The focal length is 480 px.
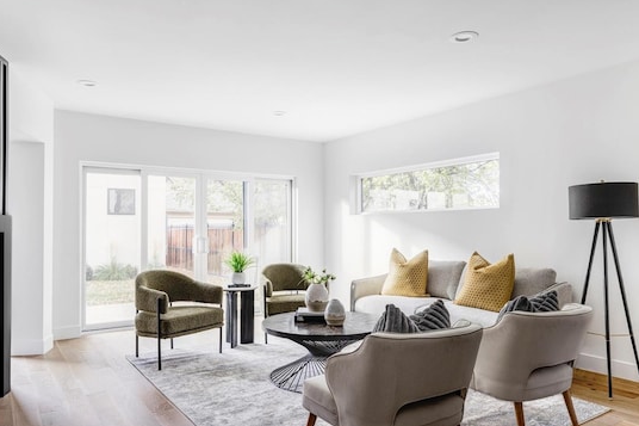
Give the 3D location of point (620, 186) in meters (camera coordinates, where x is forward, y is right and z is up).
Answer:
(3.59, 2.21, 0.19)

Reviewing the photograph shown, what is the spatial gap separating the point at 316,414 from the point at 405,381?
0.59 metres

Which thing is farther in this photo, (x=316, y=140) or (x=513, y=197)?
(x=316, y=140)

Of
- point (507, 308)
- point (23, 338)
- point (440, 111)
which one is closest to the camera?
point (507, 308)

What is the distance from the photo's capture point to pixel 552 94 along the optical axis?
14.8 ft

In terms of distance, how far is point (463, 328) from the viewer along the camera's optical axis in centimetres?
217

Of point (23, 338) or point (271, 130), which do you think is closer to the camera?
point (23, 338)

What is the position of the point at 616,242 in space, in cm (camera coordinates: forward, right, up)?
(407, 247, -25)

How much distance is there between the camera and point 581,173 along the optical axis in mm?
4301

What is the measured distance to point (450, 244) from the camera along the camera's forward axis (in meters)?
5.41

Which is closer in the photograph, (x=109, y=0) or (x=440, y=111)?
(x=109, y=0)

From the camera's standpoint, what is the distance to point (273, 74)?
13.7ft

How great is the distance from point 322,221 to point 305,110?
7.64 feet

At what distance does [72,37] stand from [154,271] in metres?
2.30

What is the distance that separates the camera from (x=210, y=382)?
3763 millimetres

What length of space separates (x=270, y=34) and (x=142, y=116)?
2.89m

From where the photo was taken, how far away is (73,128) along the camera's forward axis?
212 inches

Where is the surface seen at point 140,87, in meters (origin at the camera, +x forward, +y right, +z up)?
(4.51, -1.69, 1.17)

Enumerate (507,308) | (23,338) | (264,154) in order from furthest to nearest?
(264,154) → (23,338) → (507,308)

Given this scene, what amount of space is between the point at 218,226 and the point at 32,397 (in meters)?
3.36

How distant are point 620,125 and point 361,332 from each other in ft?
9.02

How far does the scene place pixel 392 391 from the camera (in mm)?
2027

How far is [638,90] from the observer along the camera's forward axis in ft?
12.9
